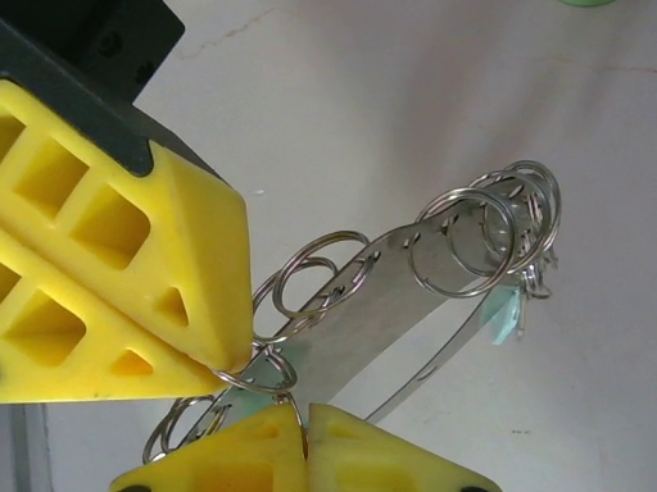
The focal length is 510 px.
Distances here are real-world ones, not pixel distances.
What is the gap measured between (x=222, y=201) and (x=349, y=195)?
0.220 meters

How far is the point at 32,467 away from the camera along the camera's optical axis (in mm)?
262

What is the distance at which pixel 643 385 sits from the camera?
0.754 feet

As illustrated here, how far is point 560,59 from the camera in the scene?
1.073ft

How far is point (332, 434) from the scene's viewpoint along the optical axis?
7.9 centimetres

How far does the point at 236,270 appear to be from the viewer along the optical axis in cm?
9.1

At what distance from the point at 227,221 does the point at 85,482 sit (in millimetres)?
232

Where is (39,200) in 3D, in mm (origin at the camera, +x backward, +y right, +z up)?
(-77, -46, 7)

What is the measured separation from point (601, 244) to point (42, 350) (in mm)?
263

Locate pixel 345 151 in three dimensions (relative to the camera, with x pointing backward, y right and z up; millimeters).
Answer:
(-323, 11, 60)

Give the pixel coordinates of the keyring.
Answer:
(392, 291)

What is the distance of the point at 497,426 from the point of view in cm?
23.2

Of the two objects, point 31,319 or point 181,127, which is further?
point 181,127

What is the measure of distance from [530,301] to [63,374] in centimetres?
22.9

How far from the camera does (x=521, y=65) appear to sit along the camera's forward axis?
0.330 m

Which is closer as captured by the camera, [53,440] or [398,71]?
[53,440]

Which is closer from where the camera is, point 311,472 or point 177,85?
point 311,472

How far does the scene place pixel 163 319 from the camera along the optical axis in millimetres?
78
